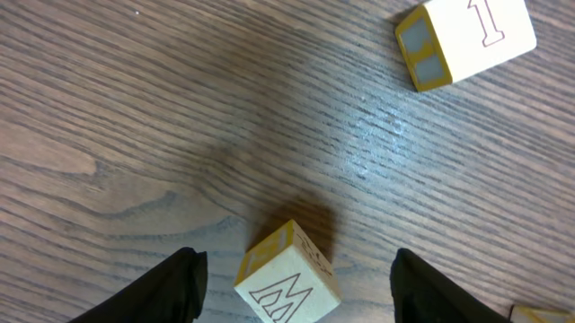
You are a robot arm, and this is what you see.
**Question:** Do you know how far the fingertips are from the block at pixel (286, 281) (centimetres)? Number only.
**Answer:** 1.7

